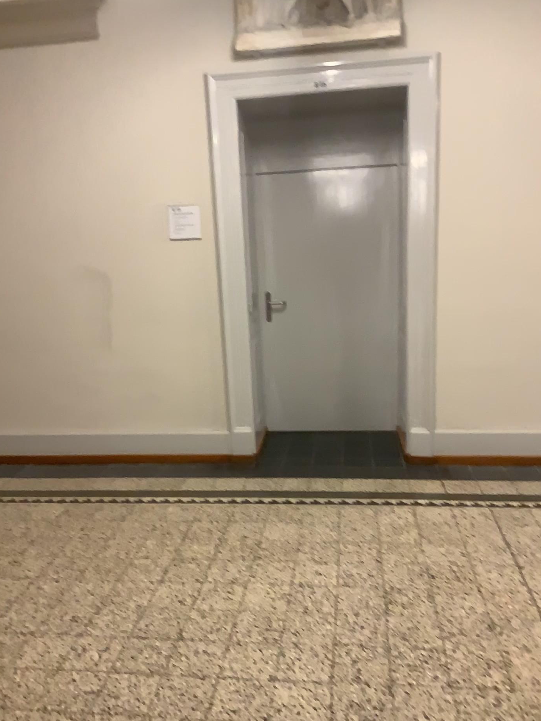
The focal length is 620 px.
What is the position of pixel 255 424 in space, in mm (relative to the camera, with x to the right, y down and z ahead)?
(-101, 447, 4357)

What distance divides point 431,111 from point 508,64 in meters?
0.49

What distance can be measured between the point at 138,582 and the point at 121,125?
2.79 m

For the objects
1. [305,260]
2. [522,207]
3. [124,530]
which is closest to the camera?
[124,530]

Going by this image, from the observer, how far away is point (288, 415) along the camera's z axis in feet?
16.1

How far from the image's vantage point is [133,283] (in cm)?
418

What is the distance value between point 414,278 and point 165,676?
268 centimetres

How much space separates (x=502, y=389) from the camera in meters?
4.00

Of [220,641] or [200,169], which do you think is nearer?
[220,641]

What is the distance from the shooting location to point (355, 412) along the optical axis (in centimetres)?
484

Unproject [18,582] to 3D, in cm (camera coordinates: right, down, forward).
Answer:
(-116, 102, 288)

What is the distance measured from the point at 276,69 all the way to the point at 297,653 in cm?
317

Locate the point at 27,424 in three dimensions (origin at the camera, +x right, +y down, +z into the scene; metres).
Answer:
(-1.75, 0.46, 4.50)

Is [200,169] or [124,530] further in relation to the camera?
[200,169]

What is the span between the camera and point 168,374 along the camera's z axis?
4284 mm

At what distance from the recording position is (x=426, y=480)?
385cm

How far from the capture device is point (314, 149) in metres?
4.45

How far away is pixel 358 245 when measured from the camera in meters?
4.58

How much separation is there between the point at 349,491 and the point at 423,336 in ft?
3.57

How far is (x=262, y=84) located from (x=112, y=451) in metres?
2.63

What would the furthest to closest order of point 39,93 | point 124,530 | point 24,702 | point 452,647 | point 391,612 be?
point 39,93, point 124,530, point 391,612, point 452,647, point 24,702

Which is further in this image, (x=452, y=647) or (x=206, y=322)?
(x=206, y=322)

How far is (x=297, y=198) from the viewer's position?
4.55 metres
